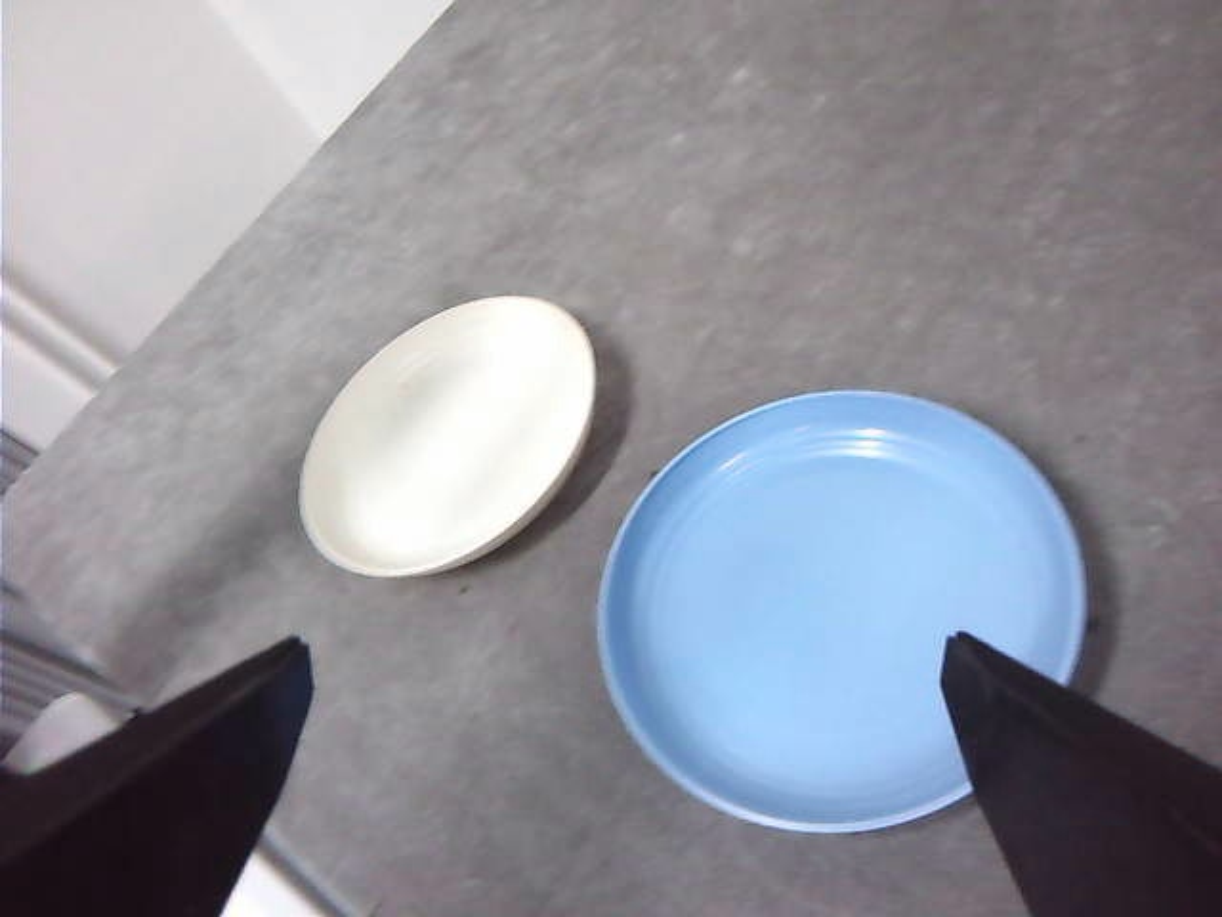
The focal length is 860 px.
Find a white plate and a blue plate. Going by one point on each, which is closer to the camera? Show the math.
White plate: at (451, 438), depth ≈ 53.7 cm
Blue plate: at (795, 568), depth ≈ 39.1 cm
Comparison: 39.1 < 53.7
Answer: blue plate
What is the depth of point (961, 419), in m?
0.378
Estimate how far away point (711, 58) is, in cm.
66.5
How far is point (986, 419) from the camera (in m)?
0.404
